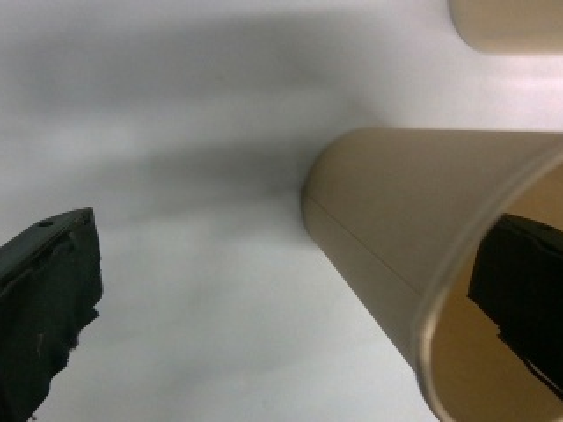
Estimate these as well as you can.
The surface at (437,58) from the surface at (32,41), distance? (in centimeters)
13.6 cm
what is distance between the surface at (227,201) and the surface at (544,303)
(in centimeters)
9.4 cm
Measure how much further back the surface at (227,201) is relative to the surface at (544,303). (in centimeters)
My estimate is 6.2 cm.
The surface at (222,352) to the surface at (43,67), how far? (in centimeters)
About 12.3 cm, straight-line.
